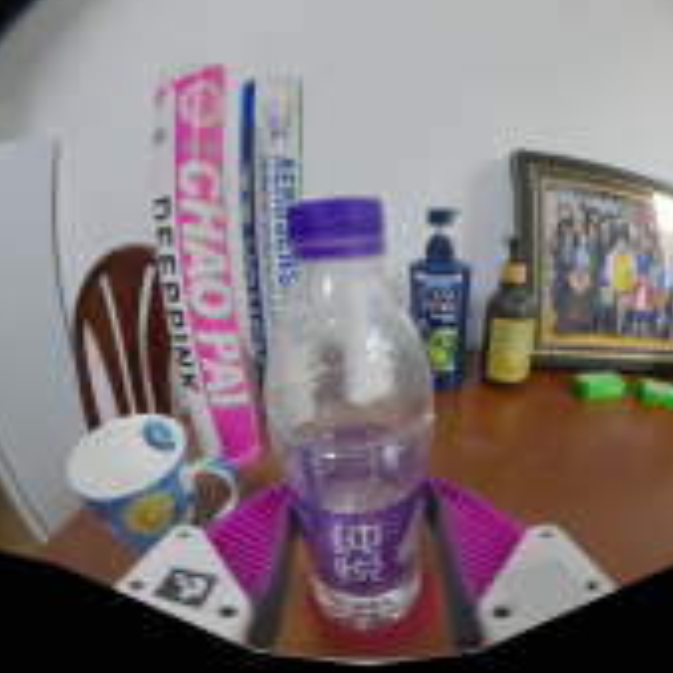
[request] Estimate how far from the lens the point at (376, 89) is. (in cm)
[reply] The camera is 48.5 cm from the point at (376, 89).
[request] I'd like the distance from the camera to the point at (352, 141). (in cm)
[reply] Around 52.7 cm.
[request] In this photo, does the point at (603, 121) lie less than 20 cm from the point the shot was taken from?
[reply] no
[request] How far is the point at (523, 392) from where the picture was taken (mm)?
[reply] The camera is 427 mm from the point at (523, 392).
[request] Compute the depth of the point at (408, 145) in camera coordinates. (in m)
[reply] 0.509 m.
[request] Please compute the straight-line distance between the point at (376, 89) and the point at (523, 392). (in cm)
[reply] Straight line: 54.5 cm.
